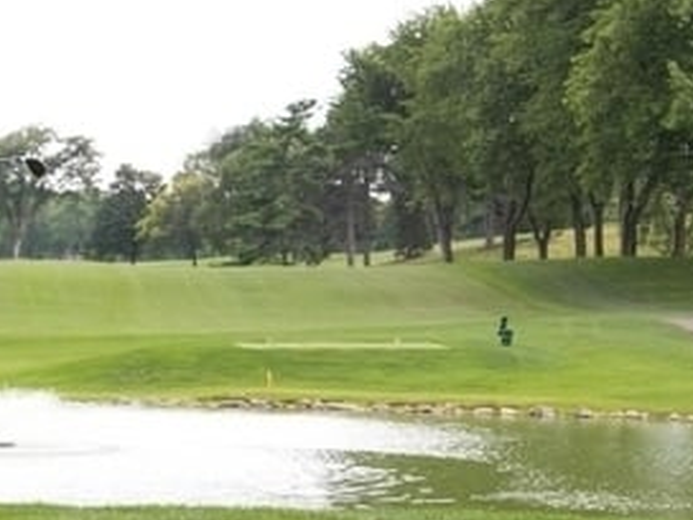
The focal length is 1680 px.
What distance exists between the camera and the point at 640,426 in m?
29.3

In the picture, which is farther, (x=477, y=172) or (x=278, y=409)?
(x=477, y=172)

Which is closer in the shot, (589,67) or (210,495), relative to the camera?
(210,495)

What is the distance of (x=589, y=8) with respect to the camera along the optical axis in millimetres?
62727

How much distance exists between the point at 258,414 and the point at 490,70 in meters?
40.7

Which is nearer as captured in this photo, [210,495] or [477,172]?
[210,495]

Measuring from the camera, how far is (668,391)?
114 feet

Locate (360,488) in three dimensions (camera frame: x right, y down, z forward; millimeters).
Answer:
(154, 2631, 19488)

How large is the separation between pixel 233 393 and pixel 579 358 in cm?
977

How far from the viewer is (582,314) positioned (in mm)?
51750

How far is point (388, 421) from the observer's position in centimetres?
2946

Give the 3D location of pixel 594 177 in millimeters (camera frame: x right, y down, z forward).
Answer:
(8498, -2842, 59814)

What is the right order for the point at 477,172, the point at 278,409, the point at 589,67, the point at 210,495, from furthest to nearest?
the point at 477,172 > the point at 589,67 > the point at 278,409 > the point at 210,495

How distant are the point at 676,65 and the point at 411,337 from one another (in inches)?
610

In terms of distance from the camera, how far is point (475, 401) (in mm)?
32919

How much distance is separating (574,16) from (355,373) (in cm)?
2911

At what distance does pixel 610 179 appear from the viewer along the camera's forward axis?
204 ft

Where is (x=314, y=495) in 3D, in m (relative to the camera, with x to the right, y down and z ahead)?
(-0.35, 2.58, 18.42)

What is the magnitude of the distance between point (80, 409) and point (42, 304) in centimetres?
2911

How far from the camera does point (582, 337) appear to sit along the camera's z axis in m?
43.0

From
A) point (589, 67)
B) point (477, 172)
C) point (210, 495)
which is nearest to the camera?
point (210, 495)

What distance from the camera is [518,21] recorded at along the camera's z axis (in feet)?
214

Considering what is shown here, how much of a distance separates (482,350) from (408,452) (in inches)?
621
